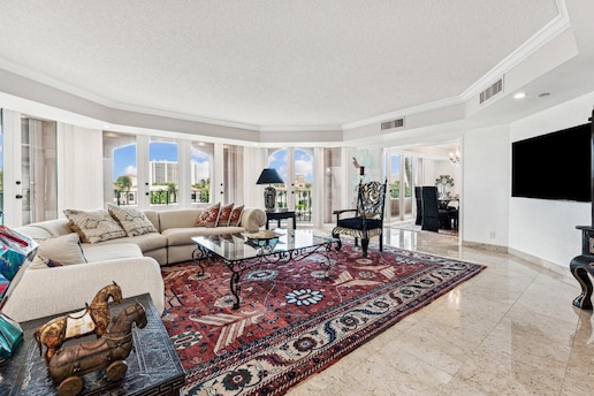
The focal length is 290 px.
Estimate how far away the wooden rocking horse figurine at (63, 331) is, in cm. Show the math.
Endpoints: (38, 349), (123, 297)
Physical size ~ 32.0 cm
Apparent size = sqrt((123 - 38)**2 + (349 - 297)**2) = 100 px
Distance = focal length * physical size / apparent size = 290 * 32.0 / 100 = 92.8 cm
